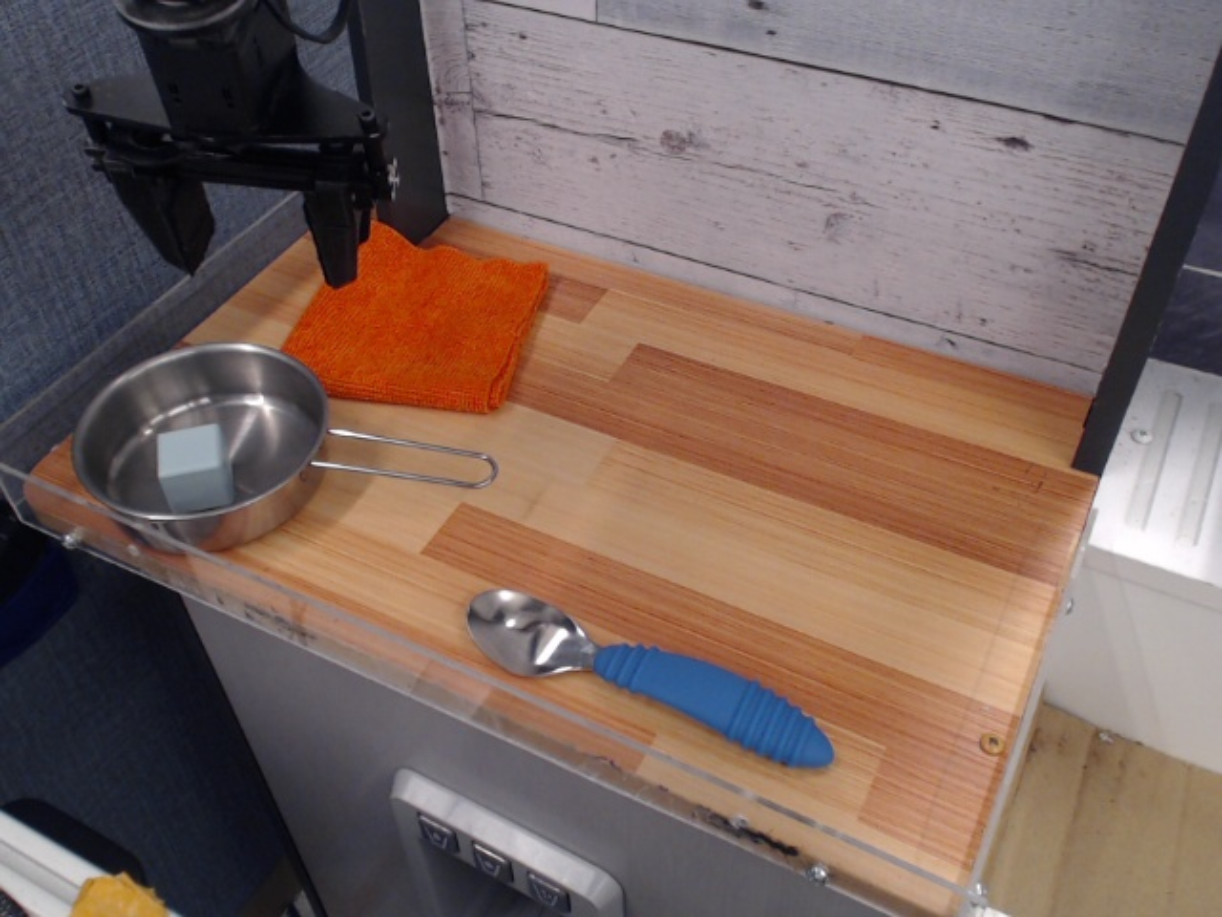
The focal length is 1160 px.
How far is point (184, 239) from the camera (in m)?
0.399
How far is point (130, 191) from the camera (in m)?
0.374
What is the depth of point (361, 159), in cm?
37.5
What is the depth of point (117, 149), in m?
0.369
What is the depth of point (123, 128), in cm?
37.0
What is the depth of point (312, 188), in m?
0.367
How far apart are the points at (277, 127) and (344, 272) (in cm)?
5.7
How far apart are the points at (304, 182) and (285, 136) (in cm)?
2.3
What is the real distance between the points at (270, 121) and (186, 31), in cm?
4.7
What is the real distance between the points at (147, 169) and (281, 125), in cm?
4.9
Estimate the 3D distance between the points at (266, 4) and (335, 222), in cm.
6.7
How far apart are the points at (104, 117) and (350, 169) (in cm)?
7.6
